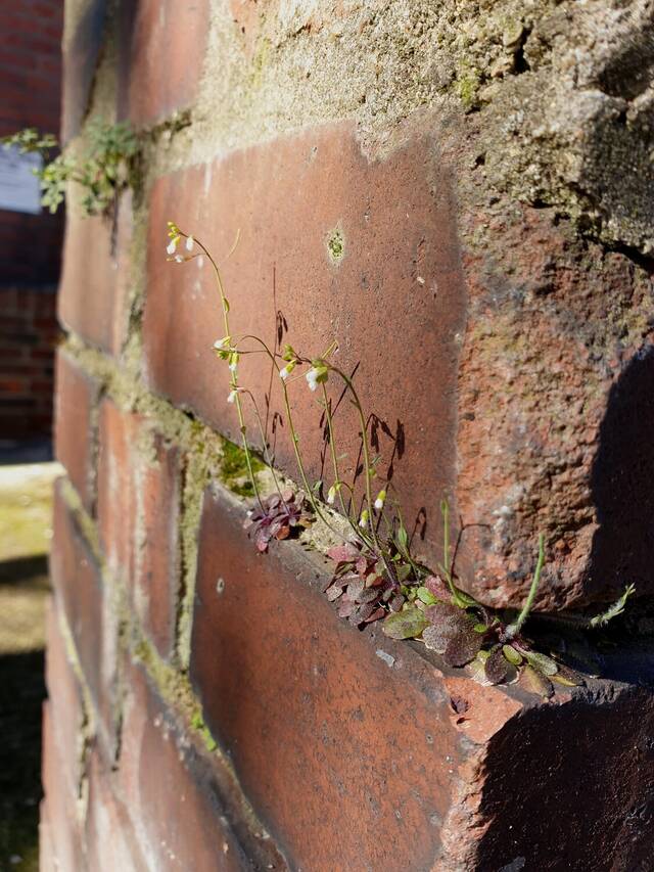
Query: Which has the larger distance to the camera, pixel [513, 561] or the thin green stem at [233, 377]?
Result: It would be the thin green stem at [233, 377].
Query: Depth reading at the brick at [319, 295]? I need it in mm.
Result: Estimated at 262 mm.
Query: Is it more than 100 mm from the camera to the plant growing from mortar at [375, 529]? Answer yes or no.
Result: Yes
